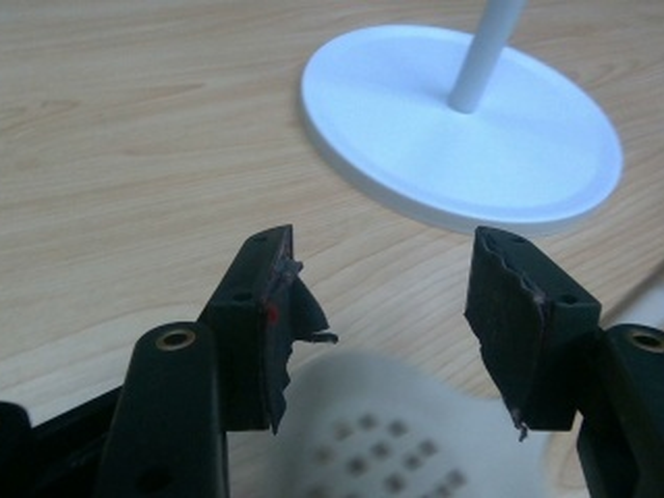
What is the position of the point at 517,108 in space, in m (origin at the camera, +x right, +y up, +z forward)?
(0.126, 0.095, 0.300)

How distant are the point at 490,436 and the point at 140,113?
246 millimetres

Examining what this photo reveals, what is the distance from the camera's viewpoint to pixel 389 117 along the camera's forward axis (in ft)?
0.898

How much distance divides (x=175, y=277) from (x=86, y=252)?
41mm

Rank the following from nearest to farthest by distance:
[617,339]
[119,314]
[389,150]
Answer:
[617,339] < [119,314] < [389,150]

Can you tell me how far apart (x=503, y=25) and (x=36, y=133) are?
10.23 inches

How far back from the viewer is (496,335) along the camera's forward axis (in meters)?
0.090

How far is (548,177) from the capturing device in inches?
10.18

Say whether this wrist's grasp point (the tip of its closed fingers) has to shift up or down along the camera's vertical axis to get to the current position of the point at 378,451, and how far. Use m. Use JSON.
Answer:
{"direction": "down", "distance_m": 0.066}

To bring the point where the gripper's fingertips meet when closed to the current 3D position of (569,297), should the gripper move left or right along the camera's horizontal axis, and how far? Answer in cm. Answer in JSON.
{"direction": "right", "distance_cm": 2.8}

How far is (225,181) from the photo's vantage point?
23.7 cm

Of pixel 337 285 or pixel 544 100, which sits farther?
pixel 544 100

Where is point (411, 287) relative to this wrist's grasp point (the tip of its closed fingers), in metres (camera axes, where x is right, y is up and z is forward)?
(0.025, -0.010, 0.097)

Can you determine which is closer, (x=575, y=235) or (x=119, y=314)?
(x=119, y=314)

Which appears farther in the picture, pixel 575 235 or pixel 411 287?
pixel 575 235

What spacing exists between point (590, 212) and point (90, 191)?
265 millimetres

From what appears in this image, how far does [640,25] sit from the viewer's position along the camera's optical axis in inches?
17.79

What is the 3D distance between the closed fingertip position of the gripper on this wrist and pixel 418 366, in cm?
8.6

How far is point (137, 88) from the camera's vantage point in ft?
0.907

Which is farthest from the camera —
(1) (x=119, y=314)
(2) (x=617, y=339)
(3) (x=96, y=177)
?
(3) (x=96, y=177)

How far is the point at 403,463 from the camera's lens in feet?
0.528

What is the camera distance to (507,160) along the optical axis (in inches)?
10.38

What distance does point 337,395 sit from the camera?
174 mm

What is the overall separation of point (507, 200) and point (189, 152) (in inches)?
6.86

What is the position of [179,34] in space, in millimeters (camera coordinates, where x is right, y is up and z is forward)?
(-109, 153, 323)

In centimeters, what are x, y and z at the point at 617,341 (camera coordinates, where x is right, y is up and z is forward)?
(4.3, -1.4, 6.7)

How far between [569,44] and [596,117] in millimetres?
137
